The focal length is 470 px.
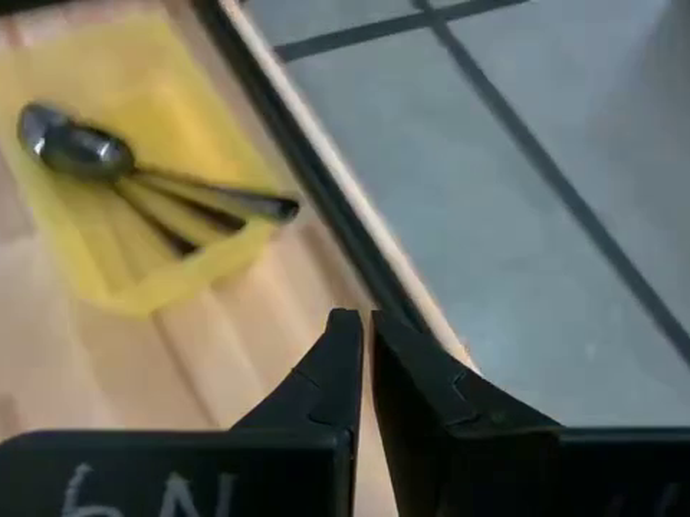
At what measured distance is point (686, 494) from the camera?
3.7cm

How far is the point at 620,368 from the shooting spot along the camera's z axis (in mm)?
1309

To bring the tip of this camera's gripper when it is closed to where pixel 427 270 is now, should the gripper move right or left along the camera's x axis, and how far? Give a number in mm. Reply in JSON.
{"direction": "right", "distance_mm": 219}

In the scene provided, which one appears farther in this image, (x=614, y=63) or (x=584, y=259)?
(x=614, y=63)

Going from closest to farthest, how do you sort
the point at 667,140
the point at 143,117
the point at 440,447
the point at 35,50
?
the point at 440,447, the point at 35,50, the point at 143,117, the point at 667,140

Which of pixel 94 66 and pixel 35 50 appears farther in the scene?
pixel 94 66

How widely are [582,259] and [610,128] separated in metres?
0.575

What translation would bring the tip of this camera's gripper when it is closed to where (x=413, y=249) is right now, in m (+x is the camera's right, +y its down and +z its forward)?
(0.183, -0.044, 1.209)

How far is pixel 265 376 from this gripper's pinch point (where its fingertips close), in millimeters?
210

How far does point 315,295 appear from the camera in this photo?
0.331 m

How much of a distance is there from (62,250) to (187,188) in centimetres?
9.3

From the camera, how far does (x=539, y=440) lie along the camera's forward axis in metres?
0.042

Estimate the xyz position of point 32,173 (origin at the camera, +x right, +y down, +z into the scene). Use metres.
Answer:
(-0.221, -0.060, 0.320)

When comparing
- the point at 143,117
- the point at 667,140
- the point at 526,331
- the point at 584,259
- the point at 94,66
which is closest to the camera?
the point at 94,66

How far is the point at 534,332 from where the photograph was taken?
1.298 metres

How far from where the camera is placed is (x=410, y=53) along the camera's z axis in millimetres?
1628

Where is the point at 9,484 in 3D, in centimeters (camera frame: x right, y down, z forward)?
(-2.4, 1.6, 3.3)

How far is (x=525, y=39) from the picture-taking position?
1783 millimetres

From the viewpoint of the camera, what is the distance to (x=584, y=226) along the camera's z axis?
148.2 centimetres

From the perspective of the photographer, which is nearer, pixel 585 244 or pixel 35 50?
pixel 35 50

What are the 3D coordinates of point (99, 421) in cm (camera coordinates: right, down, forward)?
(-14.6, 9.7, 27.3)

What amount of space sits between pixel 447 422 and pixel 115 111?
1.236 feet

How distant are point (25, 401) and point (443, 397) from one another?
0.292 meters

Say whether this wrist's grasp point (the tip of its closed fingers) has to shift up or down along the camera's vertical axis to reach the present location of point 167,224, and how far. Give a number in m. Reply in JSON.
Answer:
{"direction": "up", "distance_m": 0.042}

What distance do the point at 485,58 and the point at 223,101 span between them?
1564 mm

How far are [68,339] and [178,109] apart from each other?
0.627 ft

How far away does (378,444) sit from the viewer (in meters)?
0.300
